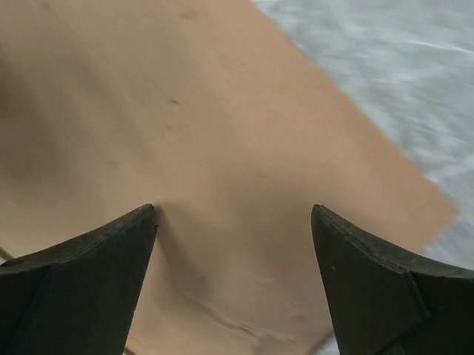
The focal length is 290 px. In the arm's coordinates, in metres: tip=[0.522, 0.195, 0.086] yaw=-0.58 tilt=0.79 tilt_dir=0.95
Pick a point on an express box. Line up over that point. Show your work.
Express box: pixel (222, 111)
Going straight down, the gripper lands at: (232, 199)
Gap right in the image ≈ -0.006 m
Gap up in the image ≈ 0.057 m
Image right, in the arm's axes = (cos(yaw), sin(yaw)) = (cos(-0.58), sin(-0.58)) = (0.836, -0.548)
Image up, in the arm's axes = (-sin(yaw), cos(yaw)) = (0.548, 0.836)
Move = gap right * image right + gap up * image up = -0.006 * (0.836, -0.548) + 0.057 * (0.548, 0.836) = (0.026, 0.051) m
Goal = tip + move = (0.522, 0.195) + (0.026, 0.051) = (0.548, 0.246) m
Length of the move = sqrt(0.026^2 + 0.051^2) = 0.057 m
Lined up before the move (within 0.02 m)? 0.057 >= 0.02, so no
